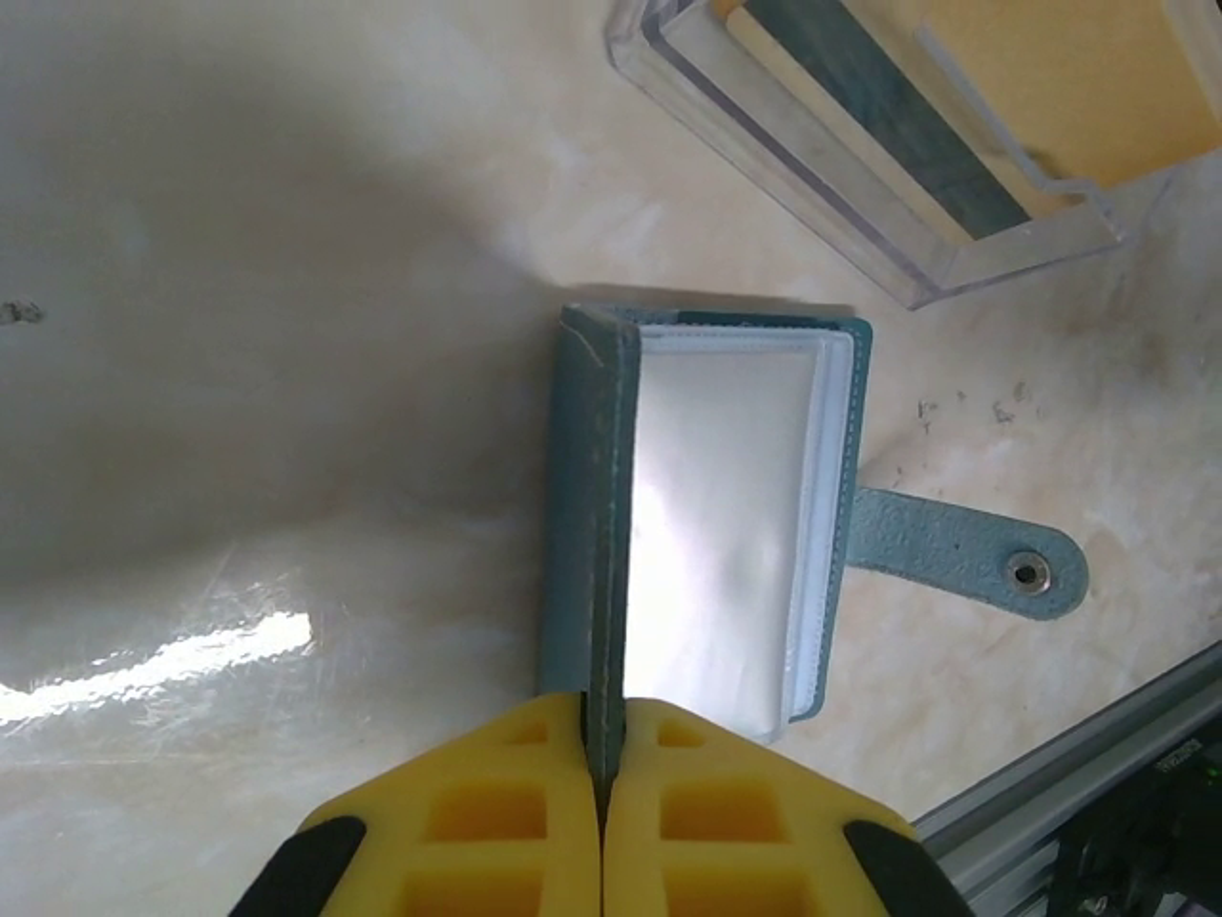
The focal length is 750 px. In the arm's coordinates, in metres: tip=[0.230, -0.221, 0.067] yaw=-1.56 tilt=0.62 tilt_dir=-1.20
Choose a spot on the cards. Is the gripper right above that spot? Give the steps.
Cards: at (1110, 77)
Spot straight below the gripper: (436, 588)
Error right in the image ≈ 0.108 m
Error up in the image ≈ 0.090 m
Image right, in the arm's axes = (cos(yaw), sin(yaw)) = (cos(-1.56), sin(-1.56)) = (0.011, -1.000)
Image up, in the arm's axes = (-sin(yaw), cos(yaw)) = (1.000, 0.011)
Move = error right × image right + error up × image up = 0.108 × (0.011, -1.000) + 0.090 × (1.000, 0.011) = (0.091, -0.107) m
Target = tip + move = (0.230, -0.221) + (0.091, -0.107) = (0.321, -0.328) m
Distance to move = √(0.091² + (-0.107)²) = 0.140 m
Lined up (within 0.02 m)? 0.140 ≥ 0.02, so no
